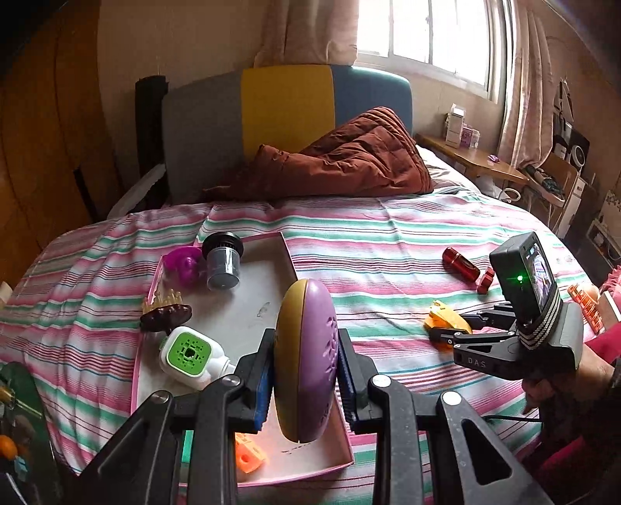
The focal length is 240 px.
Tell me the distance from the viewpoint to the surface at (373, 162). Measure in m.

It's about 0.497 m away.

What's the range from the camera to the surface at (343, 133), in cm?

It's 62.6 cm away.

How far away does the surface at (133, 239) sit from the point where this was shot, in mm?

I'd say 398 mm.

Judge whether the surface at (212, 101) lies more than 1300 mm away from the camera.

no

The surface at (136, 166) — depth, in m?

I'd estimate 1.055 m.

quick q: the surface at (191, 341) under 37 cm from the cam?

yes

